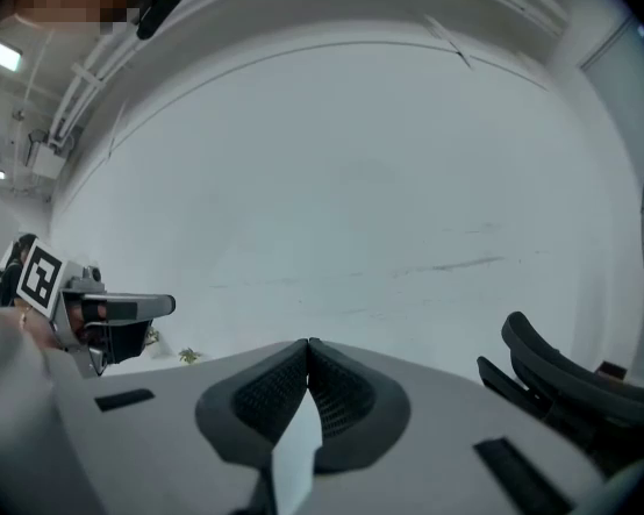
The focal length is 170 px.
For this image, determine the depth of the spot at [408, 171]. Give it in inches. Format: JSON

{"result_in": 19}

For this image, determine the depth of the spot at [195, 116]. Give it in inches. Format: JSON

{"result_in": 23}

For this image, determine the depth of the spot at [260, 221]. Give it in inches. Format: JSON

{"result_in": 21}

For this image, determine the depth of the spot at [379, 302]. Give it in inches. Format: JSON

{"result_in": 19}

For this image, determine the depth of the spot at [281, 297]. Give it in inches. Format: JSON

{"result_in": 21}

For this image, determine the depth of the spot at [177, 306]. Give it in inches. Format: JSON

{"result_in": 22}

